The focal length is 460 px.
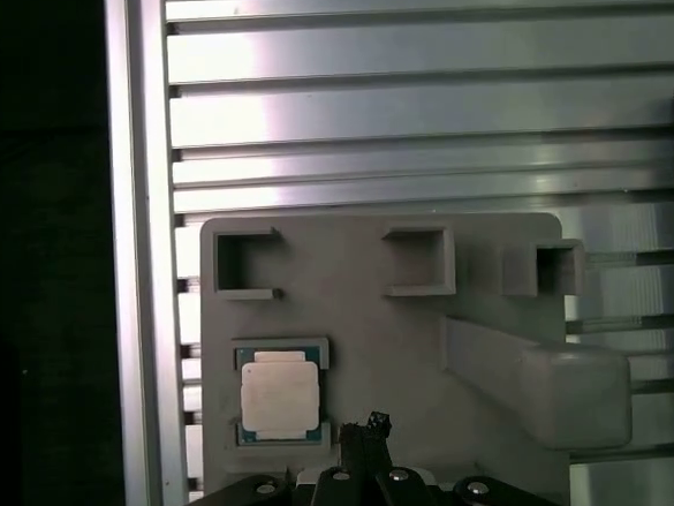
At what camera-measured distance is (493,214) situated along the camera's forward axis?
0.278m

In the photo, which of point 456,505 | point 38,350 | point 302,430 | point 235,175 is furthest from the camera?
point 38,350

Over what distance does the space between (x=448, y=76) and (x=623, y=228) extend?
145 mm

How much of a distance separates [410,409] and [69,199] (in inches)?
43.89

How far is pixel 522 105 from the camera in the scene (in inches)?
11.29

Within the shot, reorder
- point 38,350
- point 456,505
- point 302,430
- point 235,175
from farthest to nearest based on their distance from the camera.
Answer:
point 38,350
point 235,175
point 302,430
point 456,505

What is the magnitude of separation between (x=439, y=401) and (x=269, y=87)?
0.714 feet

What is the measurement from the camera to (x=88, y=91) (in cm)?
111.7

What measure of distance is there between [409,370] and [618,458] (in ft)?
0.473

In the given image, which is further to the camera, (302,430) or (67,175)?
(67,175)

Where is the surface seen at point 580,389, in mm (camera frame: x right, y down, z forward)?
(71, 40, 132)

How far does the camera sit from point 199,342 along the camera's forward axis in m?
0.273

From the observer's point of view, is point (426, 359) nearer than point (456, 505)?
No

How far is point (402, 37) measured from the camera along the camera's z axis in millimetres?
287

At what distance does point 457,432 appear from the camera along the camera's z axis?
26.9cm

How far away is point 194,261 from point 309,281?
71mm

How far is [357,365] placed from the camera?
0.883 ft

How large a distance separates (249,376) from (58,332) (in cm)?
105.7

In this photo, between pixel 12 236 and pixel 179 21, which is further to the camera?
pixel 12 236

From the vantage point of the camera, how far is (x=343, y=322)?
0.270 m

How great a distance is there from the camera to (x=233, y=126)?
0.281 metres

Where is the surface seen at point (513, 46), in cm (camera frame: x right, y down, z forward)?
(11.0, -12.9, 28.8)

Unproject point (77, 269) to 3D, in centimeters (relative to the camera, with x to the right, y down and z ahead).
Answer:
(-63.3, 3.9, 110.0)
